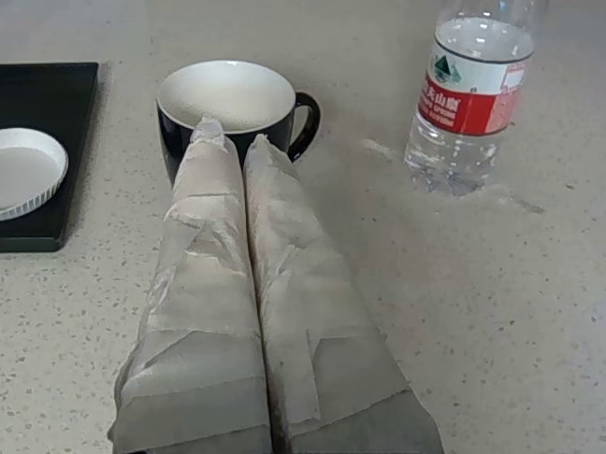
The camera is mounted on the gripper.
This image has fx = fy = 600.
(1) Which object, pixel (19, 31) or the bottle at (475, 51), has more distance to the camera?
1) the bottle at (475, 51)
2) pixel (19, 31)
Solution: 2
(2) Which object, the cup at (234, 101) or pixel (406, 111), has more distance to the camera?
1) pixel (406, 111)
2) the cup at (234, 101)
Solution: 1
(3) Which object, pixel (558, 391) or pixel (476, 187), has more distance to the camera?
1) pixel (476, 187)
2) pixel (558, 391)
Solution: 1
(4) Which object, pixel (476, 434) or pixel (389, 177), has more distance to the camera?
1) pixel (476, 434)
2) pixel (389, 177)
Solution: 2
